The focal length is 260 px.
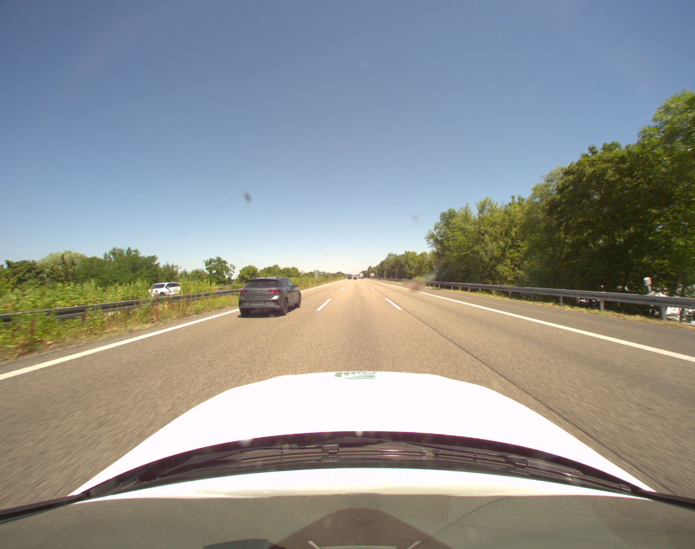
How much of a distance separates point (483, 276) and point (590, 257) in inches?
433

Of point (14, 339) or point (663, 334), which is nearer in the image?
point (14, 339)

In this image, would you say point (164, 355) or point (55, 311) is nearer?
point (164, 355)

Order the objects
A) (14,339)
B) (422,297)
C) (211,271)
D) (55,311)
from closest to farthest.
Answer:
(14,339) < (55,311) < (422,297) < (211,271)

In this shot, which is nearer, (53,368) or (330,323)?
(53,368)

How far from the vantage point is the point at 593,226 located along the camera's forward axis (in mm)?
13216

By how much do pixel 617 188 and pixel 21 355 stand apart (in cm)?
2029

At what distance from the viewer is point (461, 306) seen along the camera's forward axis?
12442 millimetres

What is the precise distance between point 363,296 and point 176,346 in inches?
569

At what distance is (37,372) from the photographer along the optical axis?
437cm

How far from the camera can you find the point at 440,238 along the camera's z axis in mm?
36823

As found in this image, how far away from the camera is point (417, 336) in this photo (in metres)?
6.50

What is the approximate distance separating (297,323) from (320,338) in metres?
2.46

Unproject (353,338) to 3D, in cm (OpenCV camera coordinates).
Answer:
(3, 158, 631)

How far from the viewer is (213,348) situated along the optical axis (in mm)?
5723

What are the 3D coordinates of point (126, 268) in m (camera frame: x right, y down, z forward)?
(-31.53, -0.58, 36.30)

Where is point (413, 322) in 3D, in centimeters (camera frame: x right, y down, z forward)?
(197, 159, 845)

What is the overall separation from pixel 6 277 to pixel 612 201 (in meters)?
45.6

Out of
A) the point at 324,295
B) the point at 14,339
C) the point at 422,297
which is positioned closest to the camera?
the point at 14,339

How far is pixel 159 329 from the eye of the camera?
7.89 meters

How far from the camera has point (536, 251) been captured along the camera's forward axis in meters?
17.6

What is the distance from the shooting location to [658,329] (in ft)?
22.7

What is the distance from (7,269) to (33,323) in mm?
35092
